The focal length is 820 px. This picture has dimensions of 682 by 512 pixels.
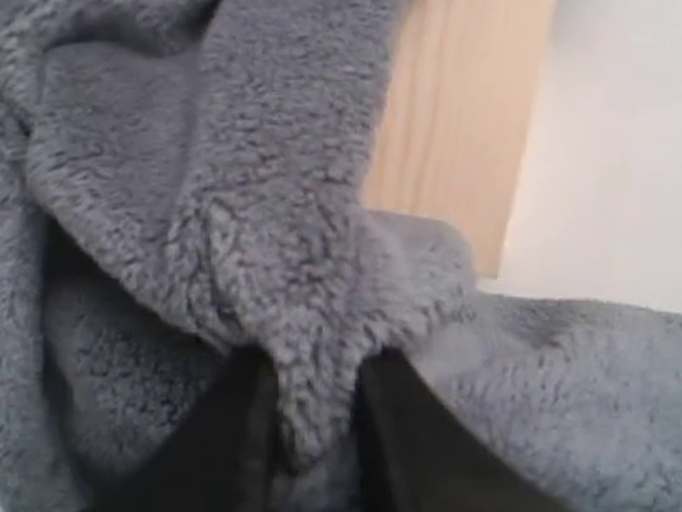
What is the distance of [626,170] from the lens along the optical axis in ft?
0.937

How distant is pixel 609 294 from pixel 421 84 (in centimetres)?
11.8

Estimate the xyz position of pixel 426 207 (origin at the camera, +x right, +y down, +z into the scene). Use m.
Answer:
(0.023, -0.013, 0.219)

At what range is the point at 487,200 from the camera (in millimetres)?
217

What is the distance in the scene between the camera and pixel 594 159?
0.287m

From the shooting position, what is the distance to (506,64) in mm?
214

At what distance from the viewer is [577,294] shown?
0.293 metres

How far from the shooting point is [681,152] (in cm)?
28.2

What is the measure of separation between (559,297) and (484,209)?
0.297 feet

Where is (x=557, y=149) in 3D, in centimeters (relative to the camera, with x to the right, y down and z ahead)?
(7.6, -3.7, 28.9)

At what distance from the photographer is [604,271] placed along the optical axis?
0.290 metres

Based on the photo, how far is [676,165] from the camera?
28.3cm

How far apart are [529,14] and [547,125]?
0.082 m

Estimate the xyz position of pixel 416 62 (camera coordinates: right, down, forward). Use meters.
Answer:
(0.020, -0.051, 0.216)

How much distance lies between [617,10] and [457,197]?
11.3 cm

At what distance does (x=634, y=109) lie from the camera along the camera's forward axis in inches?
11.15
